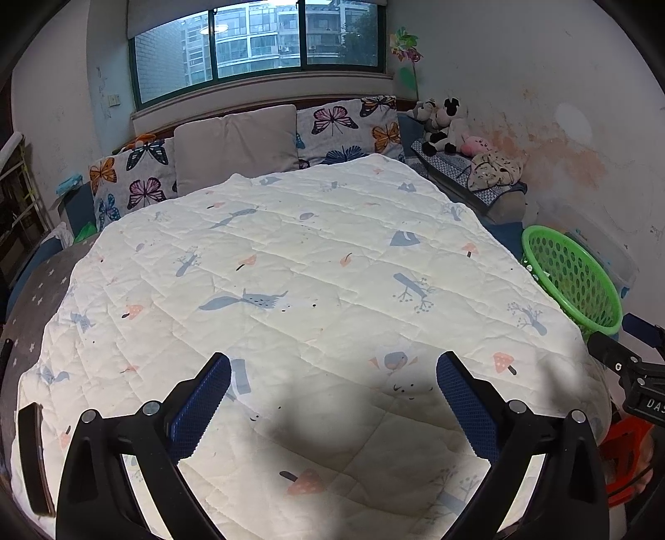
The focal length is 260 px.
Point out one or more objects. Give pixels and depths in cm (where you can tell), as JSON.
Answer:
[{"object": "dark phone-like slab", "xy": [35, 457]}, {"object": "grey pillow", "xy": [237, 146], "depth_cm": 94.8}, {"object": "quilt", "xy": [291, 291], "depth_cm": 28.1}]

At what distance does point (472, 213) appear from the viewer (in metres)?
0.384

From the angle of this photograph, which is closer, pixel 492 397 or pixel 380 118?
pixel 492 397

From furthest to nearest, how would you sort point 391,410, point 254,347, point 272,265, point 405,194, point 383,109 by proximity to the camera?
point 383,109 → point 405,194 → point 272,265 → point 254,347 → point 391,410

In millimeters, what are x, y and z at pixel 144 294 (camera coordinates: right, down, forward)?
(-258, 17, 285)

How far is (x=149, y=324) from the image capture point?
0.820ft

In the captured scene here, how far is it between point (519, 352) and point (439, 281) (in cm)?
12.8

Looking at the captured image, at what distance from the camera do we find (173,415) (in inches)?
2.44

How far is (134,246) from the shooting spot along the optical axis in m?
0.370

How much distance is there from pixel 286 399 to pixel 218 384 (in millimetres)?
112

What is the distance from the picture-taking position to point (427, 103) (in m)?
1.133

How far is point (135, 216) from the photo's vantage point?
458 mm

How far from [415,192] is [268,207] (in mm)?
280

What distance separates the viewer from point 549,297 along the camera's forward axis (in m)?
0.255

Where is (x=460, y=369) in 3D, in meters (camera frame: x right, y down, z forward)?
(0.053, 0.036, 0.091)

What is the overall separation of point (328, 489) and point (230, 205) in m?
0.459

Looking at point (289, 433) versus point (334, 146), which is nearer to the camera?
point (289, 433)

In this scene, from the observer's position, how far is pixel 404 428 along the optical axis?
0.172 m
